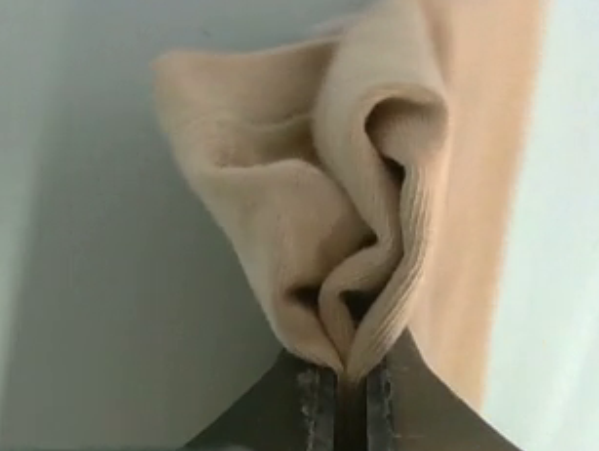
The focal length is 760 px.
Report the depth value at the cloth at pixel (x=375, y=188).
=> 12 centimetres.
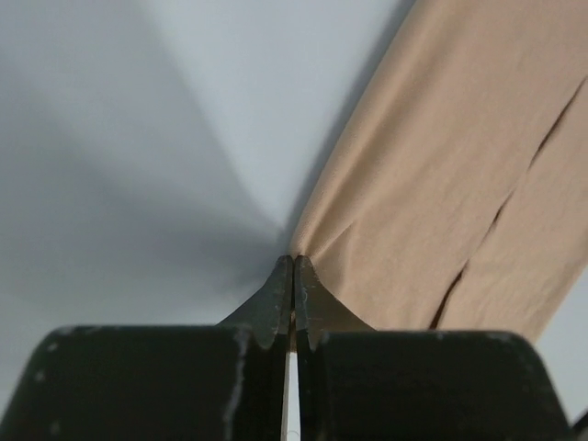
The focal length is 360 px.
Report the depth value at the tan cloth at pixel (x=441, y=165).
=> 17 centimetres.
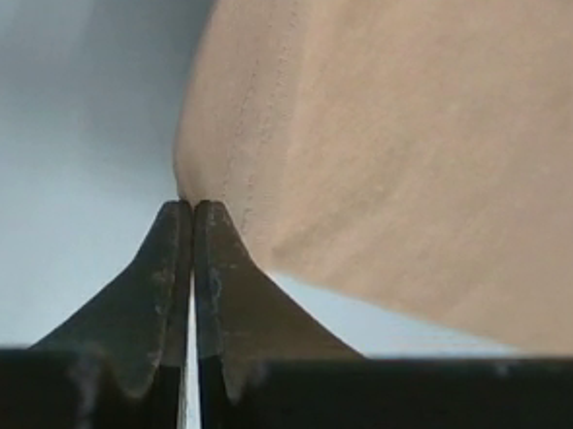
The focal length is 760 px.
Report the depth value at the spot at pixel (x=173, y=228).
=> 13 centimetres.
